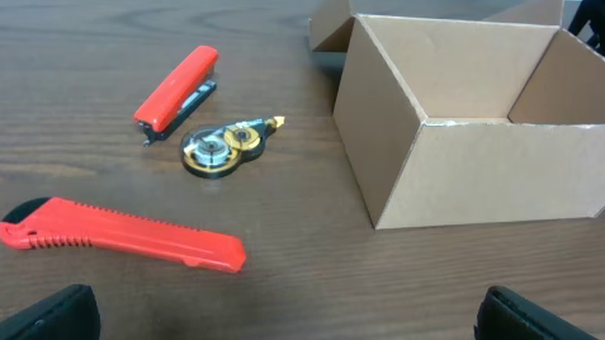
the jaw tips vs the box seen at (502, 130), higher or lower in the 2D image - Lower.
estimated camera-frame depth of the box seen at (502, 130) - 23.8 centimeters.
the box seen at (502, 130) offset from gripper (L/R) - Right: 12.7 centimeters.
